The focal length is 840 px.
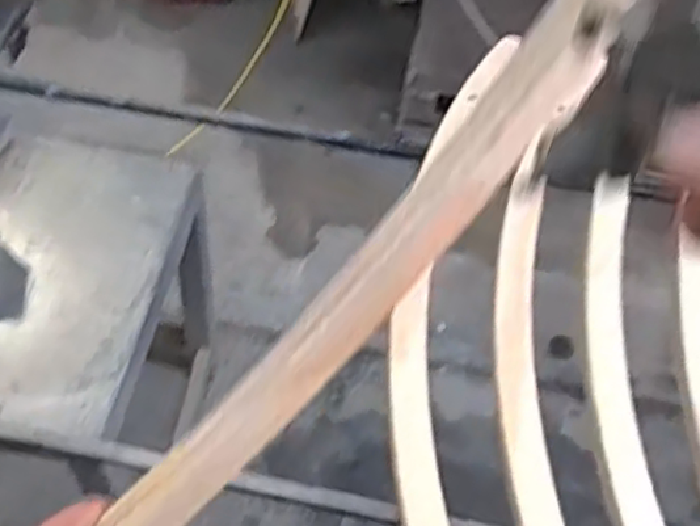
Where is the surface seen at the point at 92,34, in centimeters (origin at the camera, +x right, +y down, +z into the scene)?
(-67.5, -59.2, 225.4)

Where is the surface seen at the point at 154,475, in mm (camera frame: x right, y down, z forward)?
(-119, 129, 499)

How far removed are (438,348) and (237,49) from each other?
107.7 cm

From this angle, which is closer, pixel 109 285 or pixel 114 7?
pixel 109 285

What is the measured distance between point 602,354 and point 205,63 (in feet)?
5.518

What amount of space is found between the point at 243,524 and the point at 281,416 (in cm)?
108.3

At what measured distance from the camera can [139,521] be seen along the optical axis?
19.34 inches

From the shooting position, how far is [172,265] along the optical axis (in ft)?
3.685

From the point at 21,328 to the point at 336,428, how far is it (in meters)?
0.747

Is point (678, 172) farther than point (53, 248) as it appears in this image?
No

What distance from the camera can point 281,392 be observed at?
19.72 inches

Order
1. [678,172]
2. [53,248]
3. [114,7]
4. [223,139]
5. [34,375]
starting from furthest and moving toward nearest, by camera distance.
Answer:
[114,7]
[223,139]
[53,248]
[34,375]
[678,172]

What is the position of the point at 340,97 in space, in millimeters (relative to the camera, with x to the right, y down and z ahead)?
(-28, -455, 2387)

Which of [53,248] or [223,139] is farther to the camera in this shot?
[223,139]

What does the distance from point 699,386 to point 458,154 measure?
0.531m

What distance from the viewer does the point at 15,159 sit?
3.823 ft

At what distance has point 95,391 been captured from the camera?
0.977 metres

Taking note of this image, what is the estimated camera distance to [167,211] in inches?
45.09

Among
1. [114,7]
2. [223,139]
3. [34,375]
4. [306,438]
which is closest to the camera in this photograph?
[34,375]

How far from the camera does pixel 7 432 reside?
82.6 centimetres

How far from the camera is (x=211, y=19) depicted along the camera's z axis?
2.433m

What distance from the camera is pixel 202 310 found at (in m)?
1.476

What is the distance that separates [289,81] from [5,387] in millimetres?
1509
